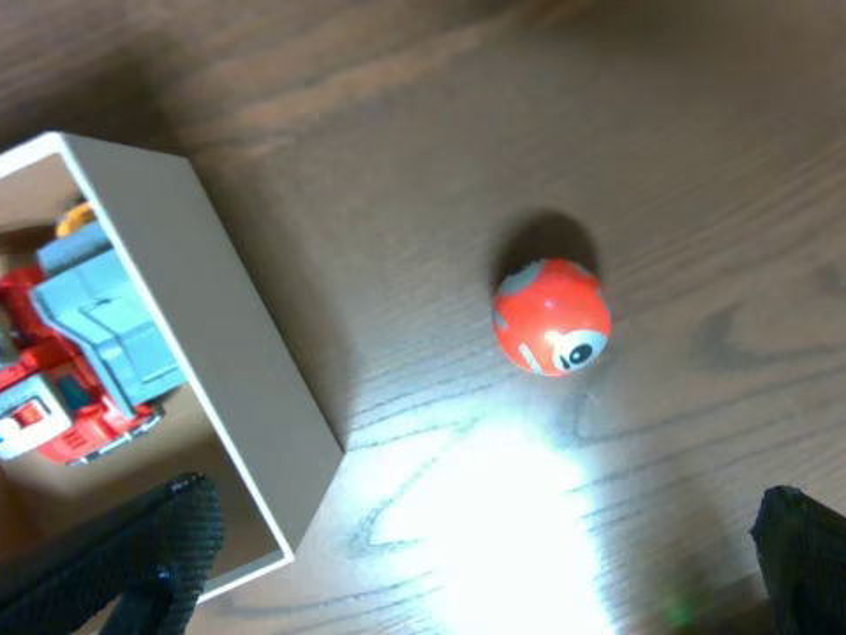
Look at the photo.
the red rounded toy distance (gripper tips) = 7.0 in
